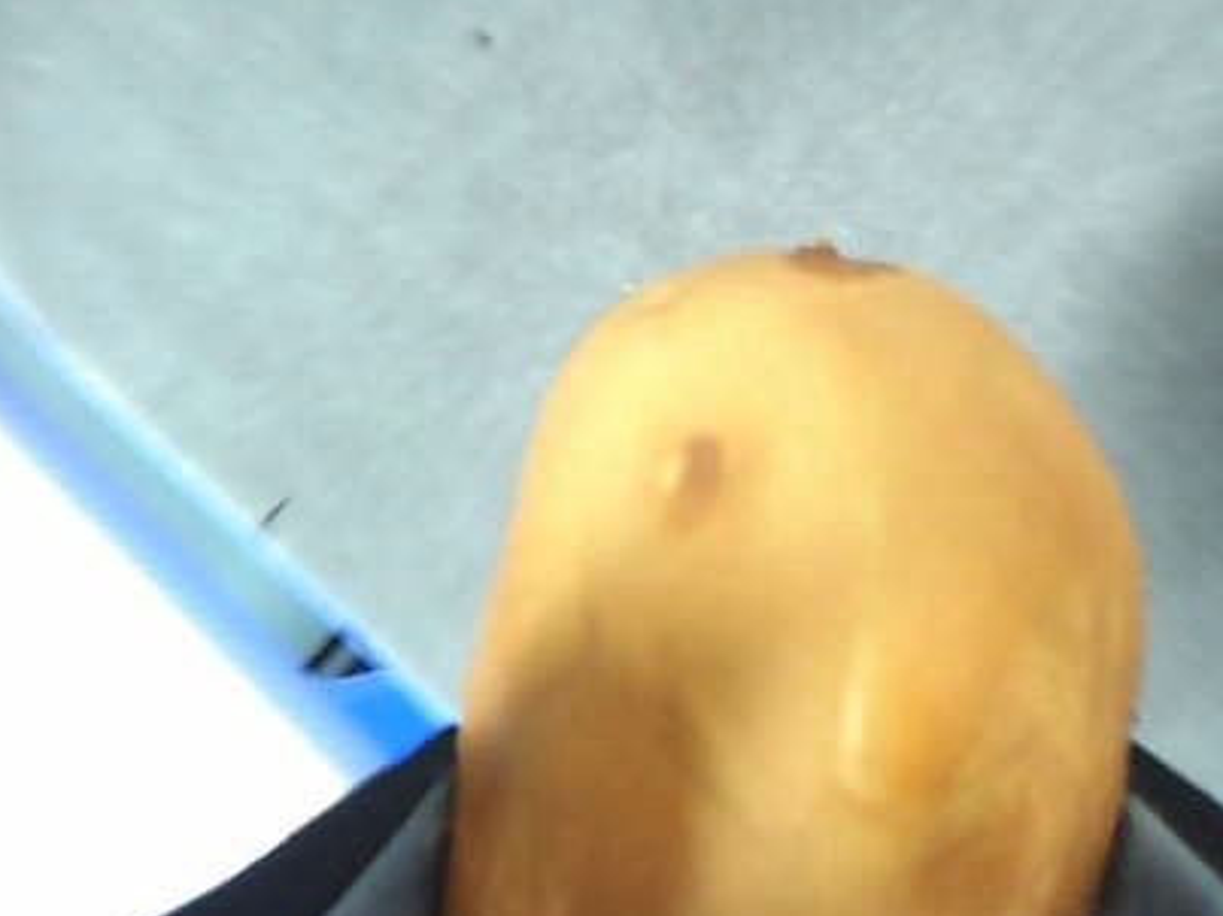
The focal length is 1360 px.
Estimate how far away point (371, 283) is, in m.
0.273
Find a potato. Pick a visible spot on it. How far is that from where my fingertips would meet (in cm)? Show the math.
Where the fingertips would meet: pixel (788, 757), depth ~ 13.4 cm
Potato: pixel (808, 662), depth ~ 9.3 cm
Forward = object depth - fingertip depth = 9.3 - 13.4 = -4.1 cm
Right of the fingertips ~ 0.1 cm
Down from the fingertips ~ -1.4 cm
Distance = sqrt(forward**2 + right**2 + down**2) = sqrt((-4.1)**2 + 0.1**2 + (-1.4)**2) = 4.3 cm
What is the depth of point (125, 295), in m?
0.283
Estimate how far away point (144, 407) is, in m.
0.286
